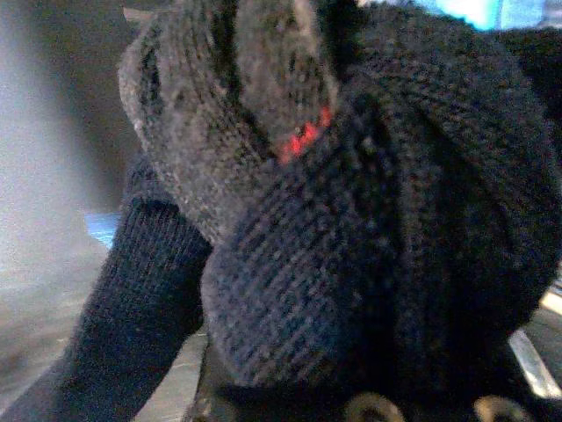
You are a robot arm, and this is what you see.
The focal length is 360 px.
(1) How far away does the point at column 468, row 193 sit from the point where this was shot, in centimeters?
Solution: The depth is 5.5 centimeters.
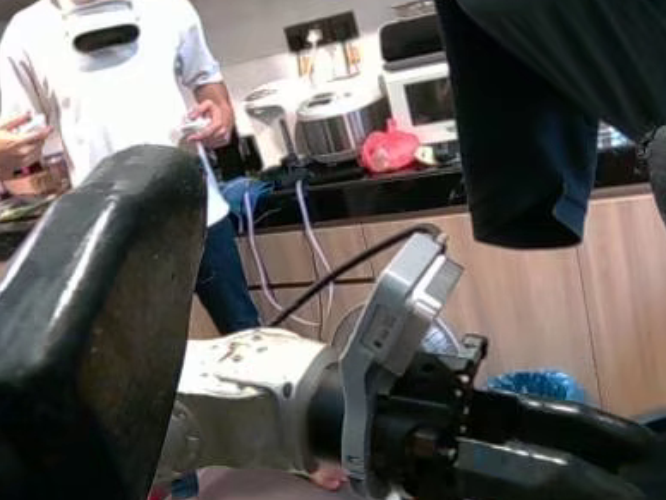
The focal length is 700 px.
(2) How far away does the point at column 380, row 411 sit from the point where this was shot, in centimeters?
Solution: The depth is 27.8 centimeters.
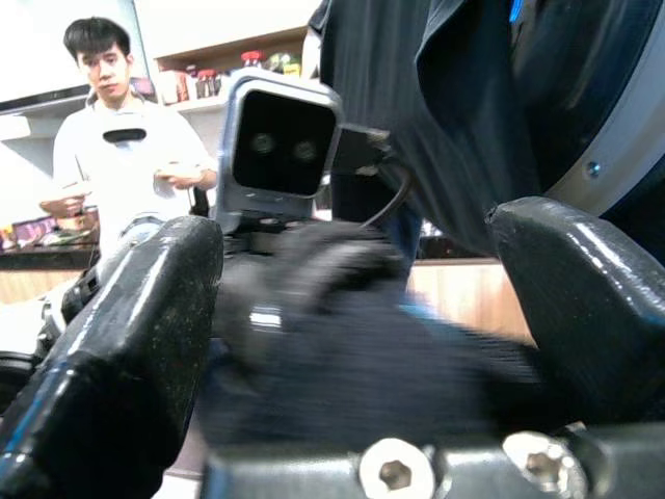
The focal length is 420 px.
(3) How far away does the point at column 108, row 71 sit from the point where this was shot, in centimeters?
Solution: The depth is 109.3 centimeters.
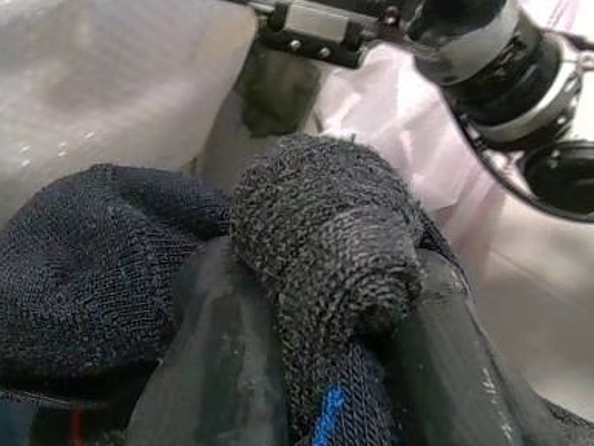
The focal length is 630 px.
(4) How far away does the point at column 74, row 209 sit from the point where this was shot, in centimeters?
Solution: The depth is 10.9 centimeters.
